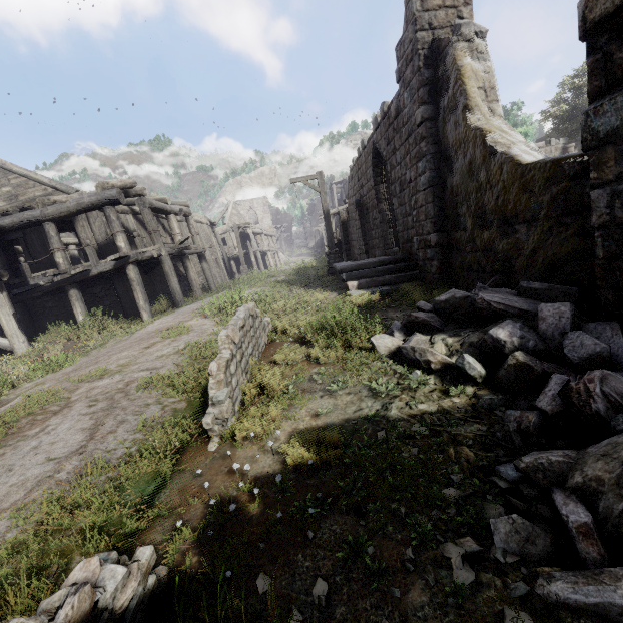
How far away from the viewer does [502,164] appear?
5.39m

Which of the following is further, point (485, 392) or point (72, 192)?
point (72, 192)

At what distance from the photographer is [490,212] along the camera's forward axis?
5939mm

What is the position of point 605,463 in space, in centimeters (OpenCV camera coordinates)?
(187, 97, 206)

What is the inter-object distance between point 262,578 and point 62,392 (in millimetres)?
4975

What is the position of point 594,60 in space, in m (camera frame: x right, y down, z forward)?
(2.84, -2.52, 3.25)

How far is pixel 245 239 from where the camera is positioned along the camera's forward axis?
38455 mm

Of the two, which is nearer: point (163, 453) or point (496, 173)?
point (163, 453)

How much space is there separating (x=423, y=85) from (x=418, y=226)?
125 inches

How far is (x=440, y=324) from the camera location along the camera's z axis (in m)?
4.96

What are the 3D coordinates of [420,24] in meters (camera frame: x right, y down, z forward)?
(2.36, -6.23, 6.98)

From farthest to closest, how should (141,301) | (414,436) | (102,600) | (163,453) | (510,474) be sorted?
(141,301)
(163,453)
(414,436)
(510,474)
(102,600)

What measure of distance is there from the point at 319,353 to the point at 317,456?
2.31m

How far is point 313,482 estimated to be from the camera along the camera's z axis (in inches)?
114

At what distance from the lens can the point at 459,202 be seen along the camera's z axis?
6.97 metres

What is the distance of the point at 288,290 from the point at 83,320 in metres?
7.42

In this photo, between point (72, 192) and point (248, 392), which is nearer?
point (248, 392)

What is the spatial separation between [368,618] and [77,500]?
104 inches

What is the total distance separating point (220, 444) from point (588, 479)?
3.25 meters

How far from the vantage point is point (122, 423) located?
13.3 feet

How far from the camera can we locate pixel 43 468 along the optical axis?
341 cm

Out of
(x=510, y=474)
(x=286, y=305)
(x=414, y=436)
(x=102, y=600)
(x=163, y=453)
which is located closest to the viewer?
(x=102, y=600)

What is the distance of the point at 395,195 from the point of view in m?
11.2
